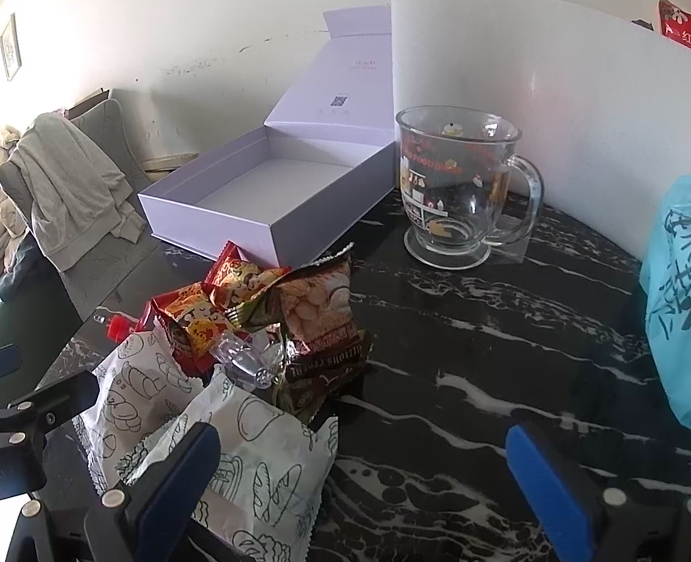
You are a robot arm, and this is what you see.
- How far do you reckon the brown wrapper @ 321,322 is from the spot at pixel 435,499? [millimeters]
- 111 mm.
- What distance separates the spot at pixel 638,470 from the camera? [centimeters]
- 12.8 cm.
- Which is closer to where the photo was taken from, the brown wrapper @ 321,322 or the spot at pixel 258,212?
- The brown wrapper @ 321,322.
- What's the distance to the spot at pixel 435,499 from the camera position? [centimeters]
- 14.5 cm.
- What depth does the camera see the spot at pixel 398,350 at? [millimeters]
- 220 mm.
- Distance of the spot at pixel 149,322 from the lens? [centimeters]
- 22.4 cm.
